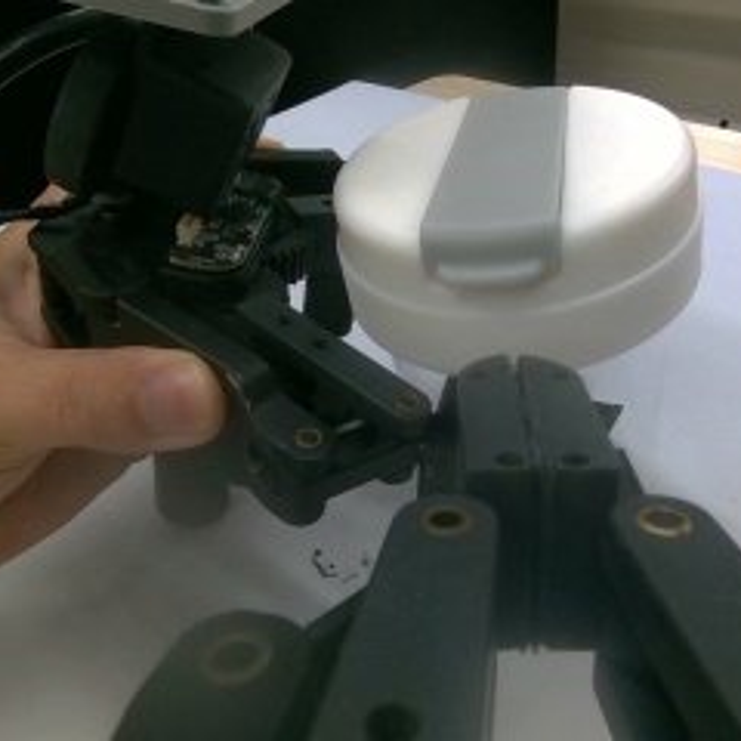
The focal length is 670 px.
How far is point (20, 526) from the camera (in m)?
0.16
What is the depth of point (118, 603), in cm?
20.6
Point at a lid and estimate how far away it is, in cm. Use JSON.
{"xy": [517, 217], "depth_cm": 12.0}
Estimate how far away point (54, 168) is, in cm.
13.5
